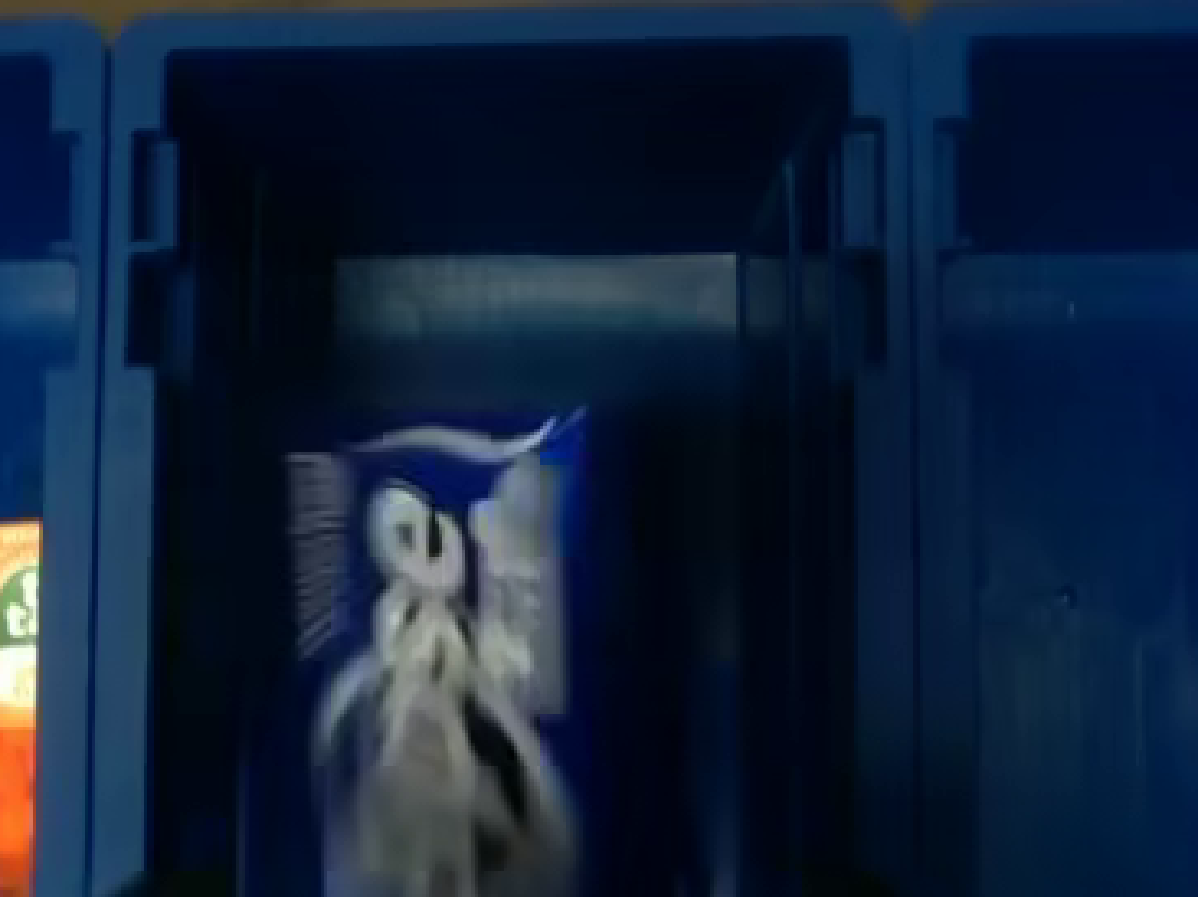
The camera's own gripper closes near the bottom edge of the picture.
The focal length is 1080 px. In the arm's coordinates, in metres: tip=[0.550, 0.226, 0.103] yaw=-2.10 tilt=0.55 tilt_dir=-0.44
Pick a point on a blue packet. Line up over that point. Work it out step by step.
Blue packet: at (436, 751)
Spot straight below the gripper: (562, 758)
Offset right in the image ≈ -0.018 m
Offset up in the image ≈ 0.001 m
Image right, in the arm's axes = (cos(yaw), sin(yaw)) = (cos(-2.10), sin(-2.10)) = (-0.505, -0.863)
Image up, in the arm's axes = (-sin(yaw), cos(yaw)) = (0.863, -0.505)
Move = offset right · image right + offset up · image up = -0.018 · (-0.505, -0.863) + 0.001 · (0.863, -0.505) = (0.010, 0.015) m
Goal = tip + move = (0.550, 0.226) + (0.010, 0.015) = (0.560, 0.241) m
Distance to move = √(0.010² + 0.015²) = 0.018 m
Already lined up (within 0.02 m)? 0.018 < 0.02, so yes
